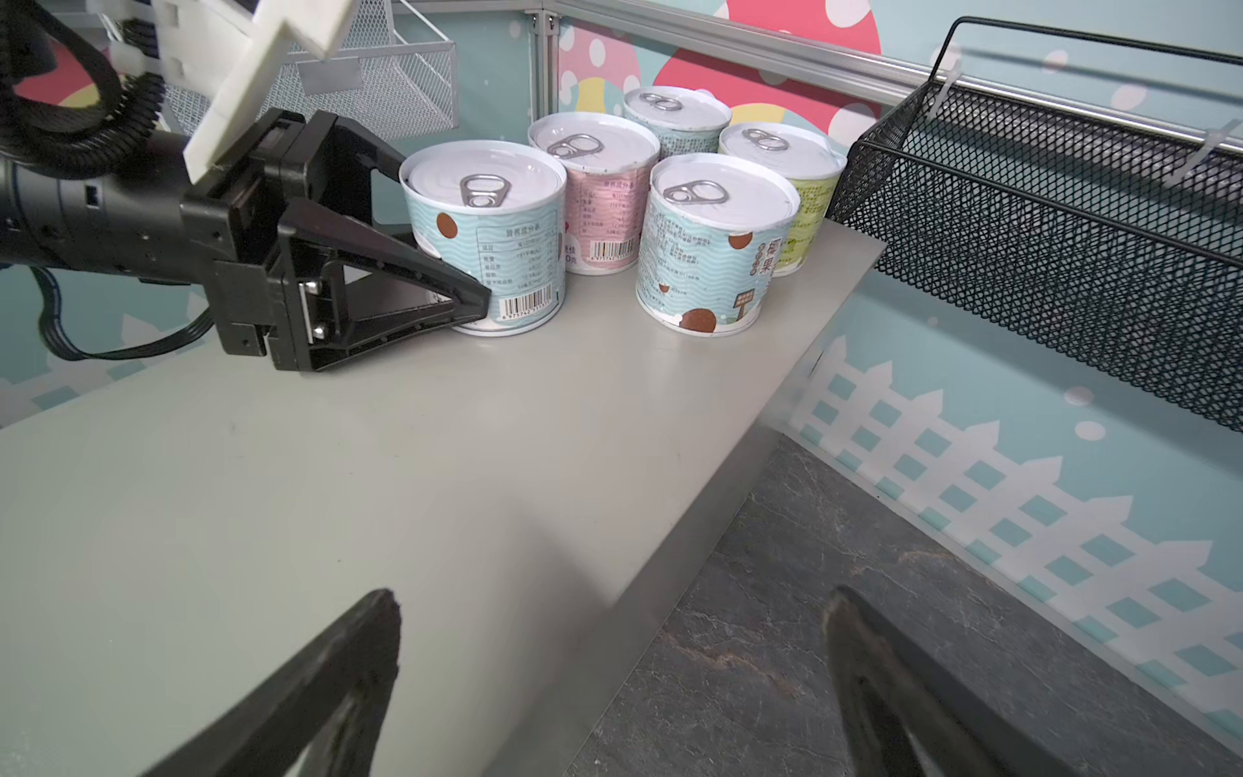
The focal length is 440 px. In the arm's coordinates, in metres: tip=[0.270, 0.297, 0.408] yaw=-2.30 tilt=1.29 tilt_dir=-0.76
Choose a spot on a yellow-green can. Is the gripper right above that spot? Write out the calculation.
Yellow-green can: at (792, 149)
Spot straight below the gripper: (590, 684)
Error right in the image ≈ 0.112 m
Error up in the image ≈ 0.242 m
Image right, in the arm's axes = (cos(yaw), sin(yaw)) = (cos(-2.30), sin(-2.30)) = (-0.666, -0.746)
Image up, in the arm's axes = (-sin(yaw), cos(yaw)) = (0.746, -0.666)
Move = error right × image right + error up × image up = 0.112 × (-0.666, -0.746) + 0.242 × (0.746, -0.666) = (0.106, -0.245) m
New position = tip + move = (0.270, 0.297) + (0.106, -0.245) = (0.376, 0.052) m
Distance to move = √(0.106² + (-0.245)²) = 0.267 m
Lined up (within 0.02 m)? 0.267 ≥ 0.02, so no
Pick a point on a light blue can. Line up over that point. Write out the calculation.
Light blue can: at (485, 190)
Spot straight below the gripper: (590, 684)
Error right in the image ≈ -0.055 m
Error up in the image ≈ 0.160 m
Image right, in the arm's axes = (cos(yaw), sin(yaw)) = (cos(-2.30), sin(-2.30)) = (-0.666, -0.746)
Image up, in the arm's axes = (-sin(yaw), cos(yaw)) = (0.746, -0.666)
Move = error right × image right + error up × image up = -0.055 × (-0.666, -0.746) + 0.160 × (0.746, -0.666) = (0.156, -0.066) m
New position = tip + move = (0.270, 0.297) + (0.156, -0.066) = (0.426, 0.231) m
Distance to move = √(0.156² + (-0.066)²) = 0.169 m
Lined up to begin with (within 0.02 m)? 0.169 ≥ 0.02, so no
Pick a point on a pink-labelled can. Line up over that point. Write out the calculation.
Pink-labelled can: at (606, 149)
Spot straight below the gripper: (590, 684)
Error right in the image ≈ -0.002 m
Error up in the image ≈ 0.221 m
Image right, in the arm's axes = (cos(yaw), sin(yaw)) = (cos(-2.30), sin(-2.30)) = (-0.666, -0.746)
Image up, in the arm's axes = (-sin(yaw), cos(yaw)) = (0.746, -0.666)
Move = error right × image right + error up × image up = -0.002 × (-0.666, -0.746) + 0.221 × (0.746, -0.666) = (0.166, -0.146) m
New position = tip + move = (0.270, 0.297) + (0.166, -0.146) = (0.436, 0.151) m
Distance to move = √(0.166² + (-0.146)²) = 0.221 m
Lined up to begin with (within 0.02 m)? 0.221 ≥ 0.02, so no
